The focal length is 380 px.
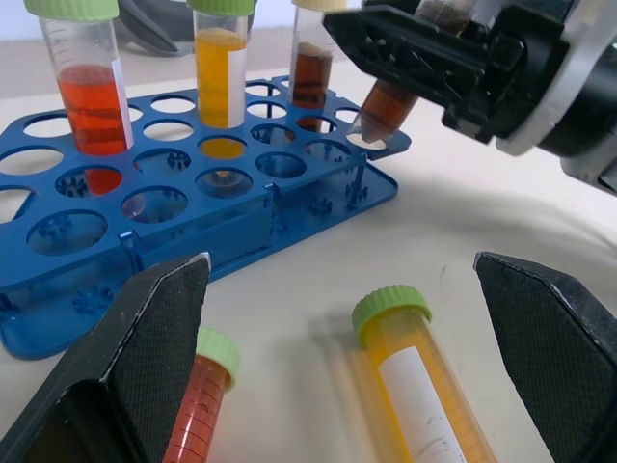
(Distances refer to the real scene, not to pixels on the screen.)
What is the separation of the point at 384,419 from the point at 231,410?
0.060 m

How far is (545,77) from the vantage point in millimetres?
165

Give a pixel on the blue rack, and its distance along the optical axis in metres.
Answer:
[241,206], 0.179 metres

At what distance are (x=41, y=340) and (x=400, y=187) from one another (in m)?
0.234

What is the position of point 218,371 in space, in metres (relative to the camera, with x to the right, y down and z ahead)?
(-0.031, 0.048, 0.131)

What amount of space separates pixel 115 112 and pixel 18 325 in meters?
0.106

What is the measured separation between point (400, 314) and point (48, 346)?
144mm

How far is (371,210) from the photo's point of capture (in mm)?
260

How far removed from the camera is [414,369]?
13.8 cm

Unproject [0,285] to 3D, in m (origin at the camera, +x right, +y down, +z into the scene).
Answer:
(-0.104, 0.018, 0.127)

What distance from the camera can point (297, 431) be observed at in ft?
0.464

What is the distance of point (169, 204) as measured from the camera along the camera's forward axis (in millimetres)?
179

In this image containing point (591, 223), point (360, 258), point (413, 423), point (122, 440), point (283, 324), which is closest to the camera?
point (122, 440)

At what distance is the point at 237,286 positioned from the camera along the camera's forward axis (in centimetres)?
19.4

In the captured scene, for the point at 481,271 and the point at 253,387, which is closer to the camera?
the point at 481,271

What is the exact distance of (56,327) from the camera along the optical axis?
0.160 m

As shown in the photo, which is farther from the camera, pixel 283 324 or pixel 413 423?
pixel 283 324

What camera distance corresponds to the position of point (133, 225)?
6.10 inches
